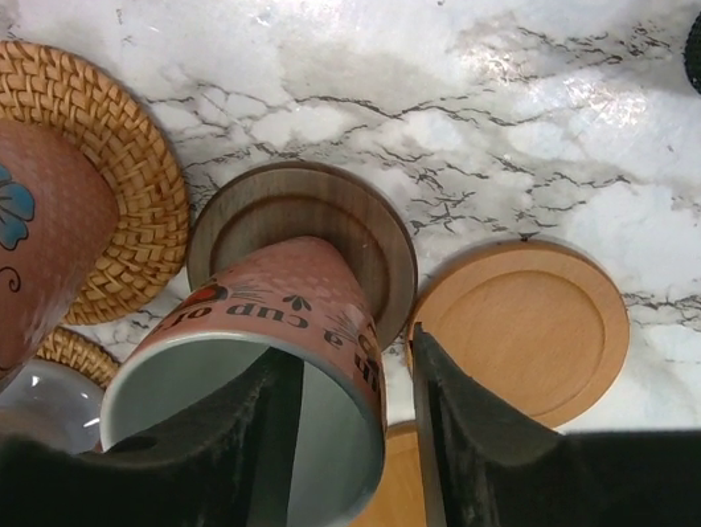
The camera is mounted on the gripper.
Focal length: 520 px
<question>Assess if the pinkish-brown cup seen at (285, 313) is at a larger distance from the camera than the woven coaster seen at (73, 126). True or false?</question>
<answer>false</answer>
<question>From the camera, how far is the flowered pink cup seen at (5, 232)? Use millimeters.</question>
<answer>126 mm</answer>
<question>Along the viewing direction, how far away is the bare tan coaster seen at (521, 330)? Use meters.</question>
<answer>0.205 m</answer>
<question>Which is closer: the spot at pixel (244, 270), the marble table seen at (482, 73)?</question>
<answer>the spot at pixel (244, 270)</answer>
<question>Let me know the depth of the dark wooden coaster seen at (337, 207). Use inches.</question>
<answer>7.5 in</answer>
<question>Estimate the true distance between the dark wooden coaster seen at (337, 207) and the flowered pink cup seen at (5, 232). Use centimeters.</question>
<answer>10.2 cm</answer>
